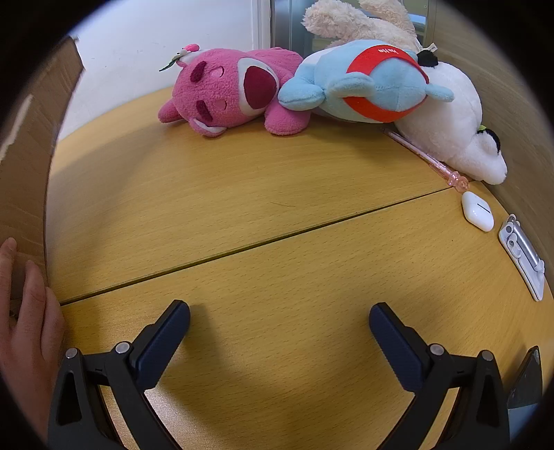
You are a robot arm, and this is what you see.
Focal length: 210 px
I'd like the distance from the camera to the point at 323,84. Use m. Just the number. 0.156
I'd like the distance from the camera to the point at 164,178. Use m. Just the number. 0.188
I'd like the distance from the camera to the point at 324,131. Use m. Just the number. 0.243
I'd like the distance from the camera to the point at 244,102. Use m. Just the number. 0.198
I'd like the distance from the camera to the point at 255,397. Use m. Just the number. 0.086
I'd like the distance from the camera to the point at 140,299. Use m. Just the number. 0.115
